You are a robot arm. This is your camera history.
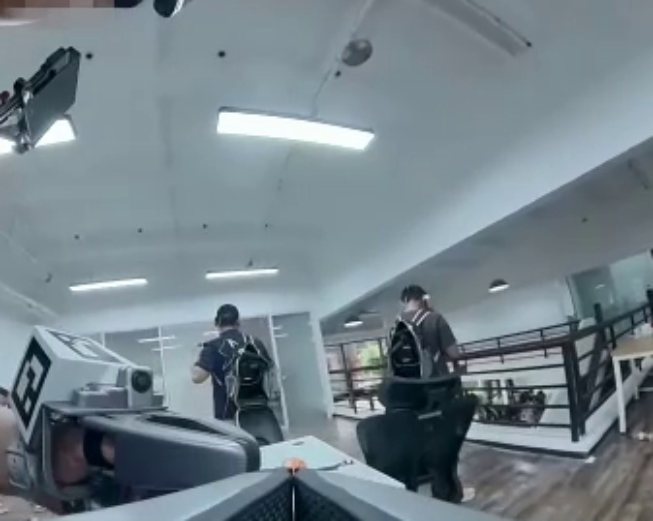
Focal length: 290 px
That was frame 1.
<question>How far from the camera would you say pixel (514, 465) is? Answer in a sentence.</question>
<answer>The camera is 1.85 meters from pixel (514, 465).</answer>
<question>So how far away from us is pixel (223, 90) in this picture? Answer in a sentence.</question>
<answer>That's 2.49 meters.</answer>
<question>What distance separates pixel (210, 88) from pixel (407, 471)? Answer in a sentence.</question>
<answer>They're about 3.15 meters apart.</answer>
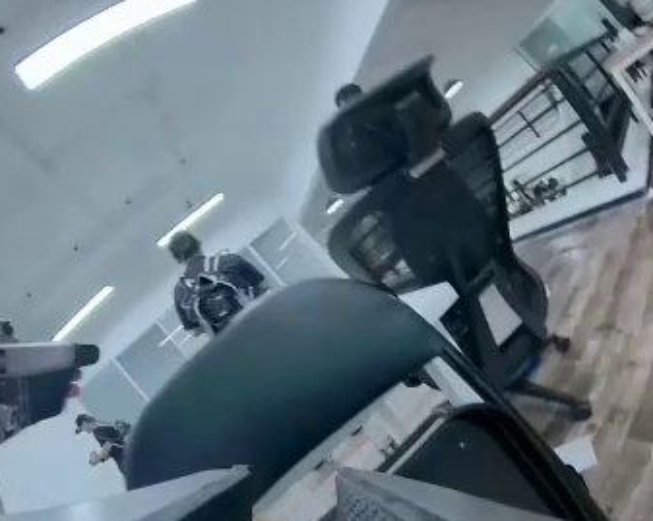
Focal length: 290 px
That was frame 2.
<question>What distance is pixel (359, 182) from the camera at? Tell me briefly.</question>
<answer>Somewhere near 0.60 meters.</answer>
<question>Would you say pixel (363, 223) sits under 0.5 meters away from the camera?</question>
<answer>No</answer>
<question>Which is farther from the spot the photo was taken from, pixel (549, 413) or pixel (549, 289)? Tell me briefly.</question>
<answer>pixel (549, 289)</answer>
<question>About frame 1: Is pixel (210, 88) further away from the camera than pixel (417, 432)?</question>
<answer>Yes</answer>
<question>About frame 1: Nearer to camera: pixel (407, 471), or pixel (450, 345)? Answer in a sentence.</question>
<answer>It's pixel (407, 471).</answer>
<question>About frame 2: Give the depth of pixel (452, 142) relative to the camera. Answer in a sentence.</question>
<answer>It's 0.62 meters away.</answer>
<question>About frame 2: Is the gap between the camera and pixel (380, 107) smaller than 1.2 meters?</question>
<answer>Yes</answer>
